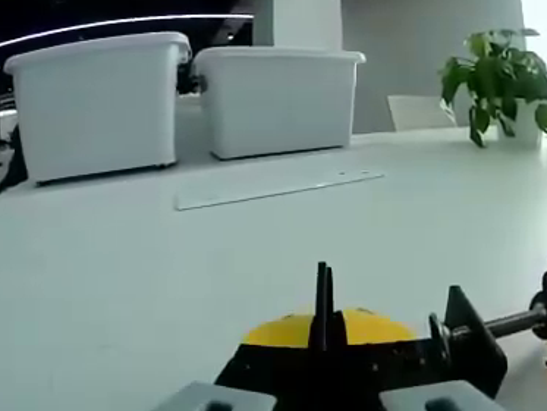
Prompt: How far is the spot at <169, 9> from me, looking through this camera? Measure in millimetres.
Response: 4129 millimetres.

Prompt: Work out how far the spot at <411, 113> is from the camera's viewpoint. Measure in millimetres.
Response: 1313 millimetres.

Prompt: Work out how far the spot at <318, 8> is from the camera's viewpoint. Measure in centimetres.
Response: 260.9 centimetres.

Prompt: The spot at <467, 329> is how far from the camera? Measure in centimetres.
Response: 8.3 centimetres.

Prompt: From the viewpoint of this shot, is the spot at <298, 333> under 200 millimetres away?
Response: Yes.

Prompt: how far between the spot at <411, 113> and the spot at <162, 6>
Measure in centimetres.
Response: 455.3 centimetres.

